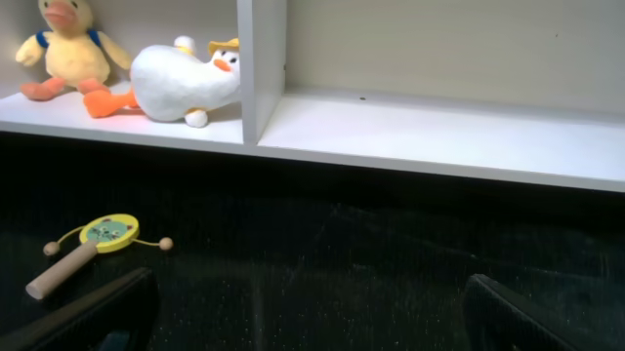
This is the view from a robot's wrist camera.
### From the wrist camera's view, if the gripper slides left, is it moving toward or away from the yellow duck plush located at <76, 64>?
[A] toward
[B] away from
[A] toward

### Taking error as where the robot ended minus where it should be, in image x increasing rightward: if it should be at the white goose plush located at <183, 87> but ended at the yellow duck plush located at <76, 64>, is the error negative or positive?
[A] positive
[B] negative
[B] negative

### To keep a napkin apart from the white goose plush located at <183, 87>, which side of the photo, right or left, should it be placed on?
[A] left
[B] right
[B] right

